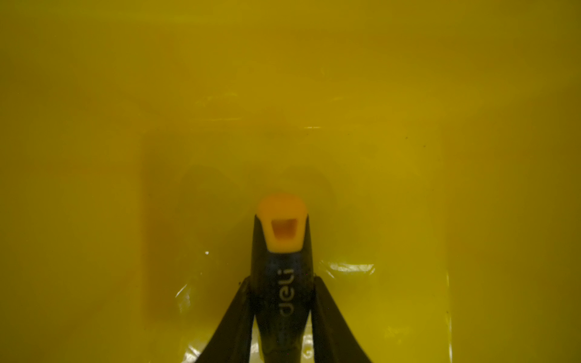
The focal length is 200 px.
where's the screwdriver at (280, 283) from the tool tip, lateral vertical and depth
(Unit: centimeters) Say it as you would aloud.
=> zero centimetres to the left, two centimetres up and one centimetre back
